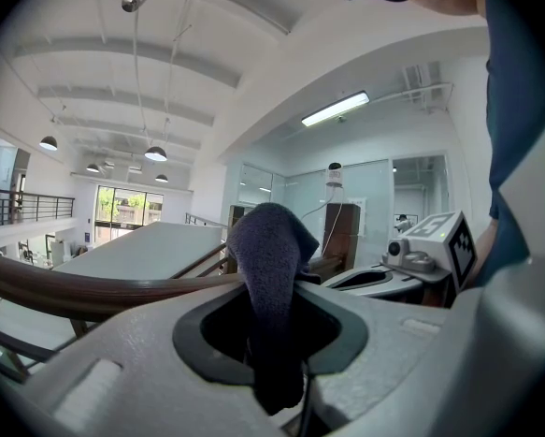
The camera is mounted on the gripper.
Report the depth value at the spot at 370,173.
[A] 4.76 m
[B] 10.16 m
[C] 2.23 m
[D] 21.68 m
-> [C] 2.23 m
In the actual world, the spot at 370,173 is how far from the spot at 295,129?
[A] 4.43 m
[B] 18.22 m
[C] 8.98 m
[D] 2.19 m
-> [D] 2.19 m
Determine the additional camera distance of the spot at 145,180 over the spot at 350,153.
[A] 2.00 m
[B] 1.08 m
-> [A] 2.00 m
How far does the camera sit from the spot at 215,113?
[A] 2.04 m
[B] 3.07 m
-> [B] 3.07 m
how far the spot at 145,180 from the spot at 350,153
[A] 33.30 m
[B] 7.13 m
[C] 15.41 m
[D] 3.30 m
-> [B] 7.13 m
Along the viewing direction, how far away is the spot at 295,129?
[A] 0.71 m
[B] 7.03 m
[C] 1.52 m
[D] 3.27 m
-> [D] 3.27 m
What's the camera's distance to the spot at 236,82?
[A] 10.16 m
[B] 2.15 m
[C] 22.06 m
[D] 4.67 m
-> [B] 2.15 m
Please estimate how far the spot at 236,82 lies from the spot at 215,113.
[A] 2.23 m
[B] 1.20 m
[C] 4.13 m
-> [B] 1.20 m
